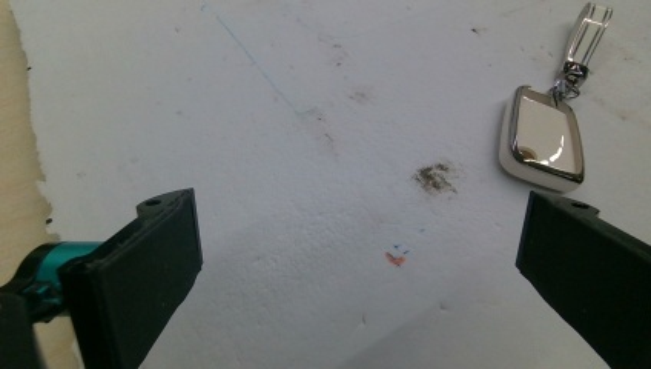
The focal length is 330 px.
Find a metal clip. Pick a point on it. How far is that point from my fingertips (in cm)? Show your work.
Where the fingertips would meet: pixel (354, 206), depth ≈ 11.4 cm
Metal clip: pixel (590, 25), depth ≈ 24.4 cm
Forward = object depth − fingertip depth = 24.4 − 11.4 = 13.0 cm
Right of the fingertips ≈ 18.5 cm
Down from the fingertips ≈ -12.5 cm
Distance = √(forward² + right² + down²) = √(13.0² + 18.5² + (-12.5)²) = 25.8 cm
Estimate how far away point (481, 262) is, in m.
0.159
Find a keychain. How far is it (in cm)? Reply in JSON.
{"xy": [541, 149], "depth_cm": 17.8}
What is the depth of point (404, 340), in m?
0.139
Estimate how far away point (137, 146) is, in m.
0.188
